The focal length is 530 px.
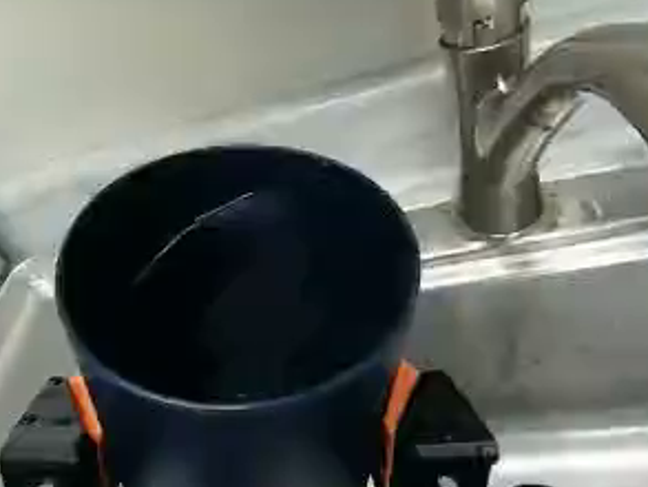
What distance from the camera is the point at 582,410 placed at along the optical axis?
49.3 centimetres

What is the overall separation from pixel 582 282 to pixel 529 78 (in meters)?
0.189

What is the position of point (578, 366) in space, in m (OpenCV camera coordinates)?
(0.201, 0.100, 0.461)

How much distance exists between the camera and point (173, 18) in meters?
0.419

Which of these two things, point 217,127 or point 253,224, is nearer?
point 253,224

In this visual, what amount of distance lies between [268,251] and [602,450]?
18.22 inches

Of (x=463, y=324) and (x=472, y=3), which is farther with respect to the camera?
(x=463, y=324)

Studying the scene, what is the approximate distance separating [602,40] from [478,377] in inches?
12.88

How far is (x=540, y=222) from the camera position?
0.407 meters

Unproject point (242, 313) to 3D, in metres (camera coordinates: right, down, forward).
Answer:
(-0.025, 0.021, 0.156)

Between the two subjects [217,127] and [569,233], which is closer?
[569,233]

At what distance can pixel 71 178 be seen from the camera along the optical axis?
502 millimetres

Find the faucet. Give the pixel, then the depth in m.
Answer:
[620, 80], 0.194 m

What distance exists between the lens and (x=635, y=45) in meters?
0.195

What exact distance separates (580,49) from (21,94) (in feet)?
1.491

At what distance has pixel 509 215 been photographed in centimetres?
39.5

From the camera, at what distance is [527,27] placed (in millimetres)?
315

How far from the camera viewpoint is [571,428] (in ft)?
1.640
